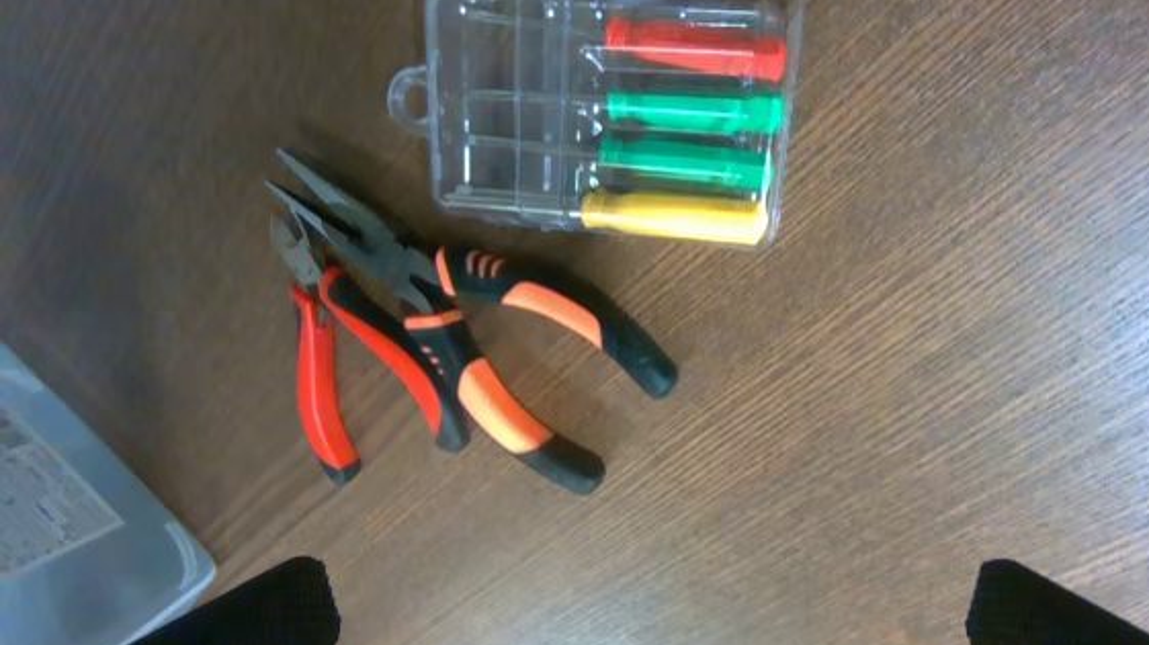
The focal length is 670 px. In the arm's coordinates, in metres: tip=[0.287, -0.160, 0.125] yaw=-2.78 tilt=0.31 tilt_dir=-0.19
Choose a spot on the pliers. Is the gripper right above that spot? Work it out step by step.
Pliers: at (431, 279)
Going straight down, the gripper lands at: (758, 351)
Error right in the image ≈ -0.113 m
Error up in the image ≈ 0.021 m
Image right, in the arm's axes = (cos(yaw), sin(yaw)) = (cos(-2.78), sin(-2.78)) = (-0.935, -0.354)
Image up, in the arm's axes = (-sin(yaw), cos(yaw)) = (0.354, -0.935)
Move = error right * image right + error up * image up = -0.113 * (-0.935, -0.354) + 0.021 * (0.354, -0.935) = (0.113, 0.020) m
Target = tip + move = (0.287, -0.160) + (0.113, 0.020) = (0.400, -0.140) m
Distance to move = sqrt(0.113^2 + 0.020^2) = 0.115 m
Lined up (within 0.02 m)? 0.115 >= 0.02, so no
